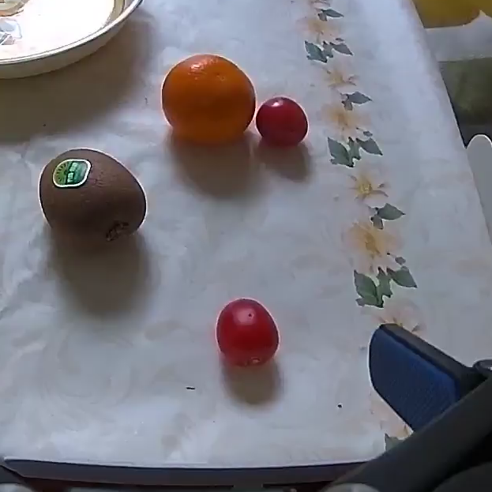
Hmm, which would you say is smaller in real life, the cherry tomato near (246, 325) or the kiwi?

cherry tomato

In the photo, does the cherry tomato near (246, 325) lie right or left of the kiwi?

right

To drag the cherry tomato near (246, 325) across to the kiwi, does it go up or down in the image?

up

